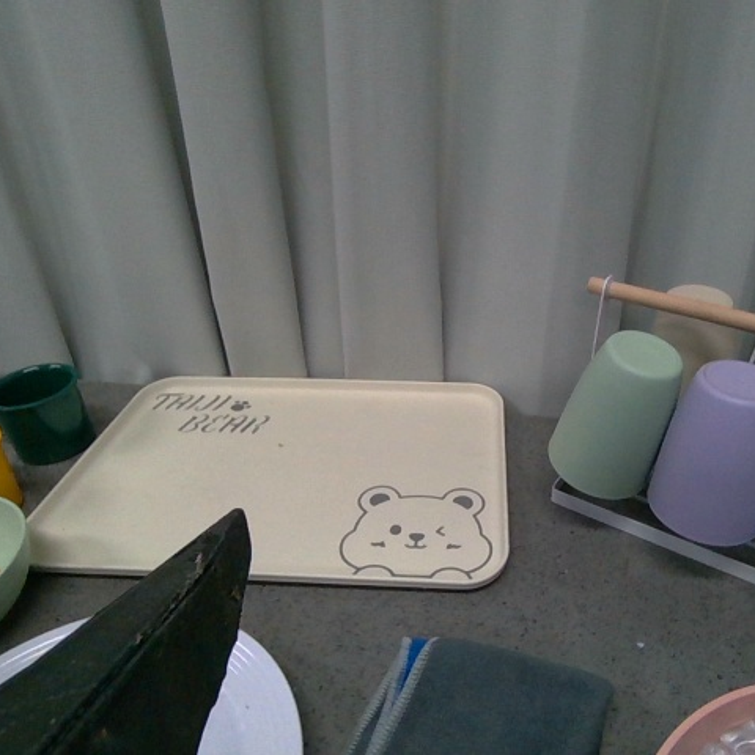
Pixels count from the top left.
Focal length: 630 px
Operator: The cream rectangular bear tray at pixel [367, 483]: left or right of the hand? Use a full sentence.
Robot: Aligning the TCP with the cream rectangular bear tray at pixel [367, 483] requires a shift to the left.
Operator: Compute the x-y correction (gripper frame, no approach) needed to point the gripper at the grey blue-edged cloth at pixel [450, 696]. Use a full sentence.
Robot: To line the gripper up with the grey blue-edged cloth at pixel [450, 696] in its own frame, it should move 0.4 centimeters left and 26.4 centimeters down.
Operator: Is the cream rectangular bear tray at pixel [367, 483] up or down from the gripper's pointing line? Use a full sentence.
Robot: In the end effector's frame, the vertical direction toward the cream rectangular bear tray at pixel [367, 483] is down.
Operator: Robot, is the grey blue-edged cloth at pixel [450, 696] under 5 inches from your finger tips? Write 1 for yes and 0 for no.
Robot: 0
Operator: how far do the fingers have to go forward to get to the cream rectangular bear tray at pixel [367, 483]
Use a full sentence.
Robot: Measured along the approach axis, the fingertips are short of the cream rectangular bear tray at pixel [367, 483] by 34.8 centimeters.
